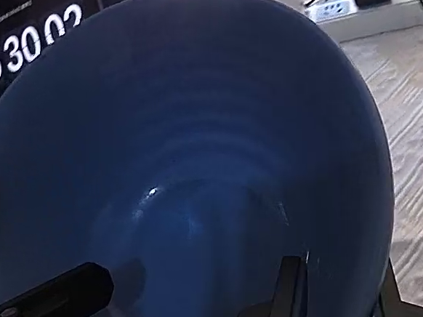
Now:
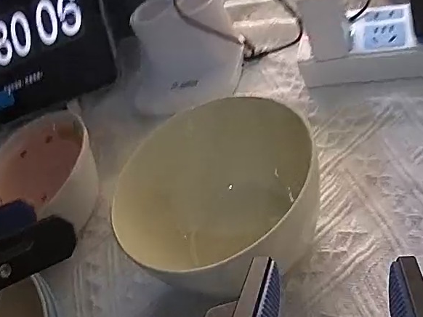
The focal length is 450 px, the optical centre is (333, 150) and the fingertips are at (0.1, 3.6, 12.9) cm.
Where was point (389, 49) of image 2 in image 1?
[337, 16]
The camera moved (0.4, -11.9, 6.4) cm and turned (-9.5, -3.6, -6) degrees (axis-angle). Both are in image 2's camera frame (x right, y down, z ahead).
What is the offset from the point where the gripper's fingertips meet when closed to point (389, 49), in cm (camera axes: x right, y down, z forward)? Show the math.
Match in image 1: (337, 16)
Lens distortion: small
With the camera's turn undone = (337, 16) rotated by (9.5, 3.6, 6) degrees = (386, -68)
Parallax in y = -68 - 49 = -117 px
Pixels from centre = -68 - 150 = -218 px
Depth = (focal length * move down - pixels from centre * move ahead) / parallax = (450 * (-11.9) - (-218) * 6.4) / (-117) = (-5355 - (-1395.2)) / (-117) = -3959.8 / (-117) = 33.8 cm
Right of the camera: about 4.3 cm
Down from the camera: about -7.8 cm
Offset = (right, down, depth) - fingertips = (4.3, -7.8, 33.8) - (0.1, 3.6, 12.9) = (4.2, -11.4, 20.9) cm
Is that point where the fingertips would close? no
